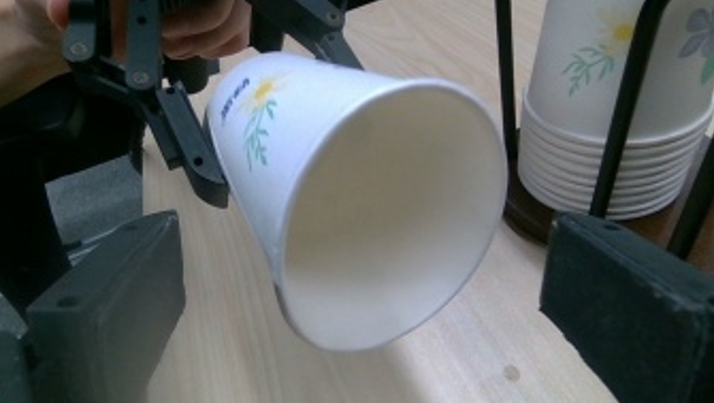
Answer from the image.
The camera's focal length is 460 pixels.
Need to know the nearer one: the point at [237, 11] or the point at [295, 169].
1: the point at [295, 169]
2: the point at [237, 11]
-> 1
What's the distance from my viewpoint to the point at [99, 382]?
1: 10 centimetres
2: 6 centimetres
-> 2
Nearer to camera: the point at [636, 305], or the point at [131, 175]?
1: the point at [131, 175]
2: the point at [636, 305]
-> 2
